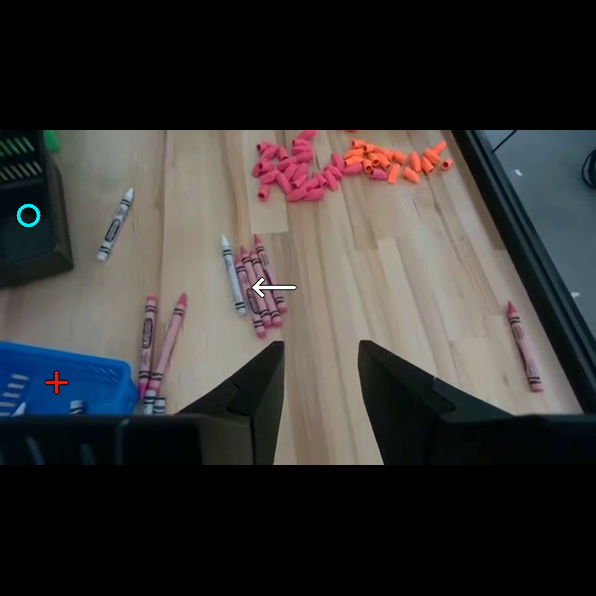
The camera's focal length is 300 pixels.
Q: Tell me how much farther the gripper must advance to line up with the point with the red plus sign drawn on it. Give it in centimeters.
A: 11.7
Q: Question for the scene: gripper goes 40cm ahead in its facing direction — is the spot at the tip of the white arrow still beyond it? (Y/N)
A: N
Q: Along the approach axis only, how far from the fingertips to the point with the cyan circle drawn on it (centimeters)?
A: 23.0
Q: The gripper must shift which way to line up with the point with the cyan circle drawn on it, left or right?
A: left
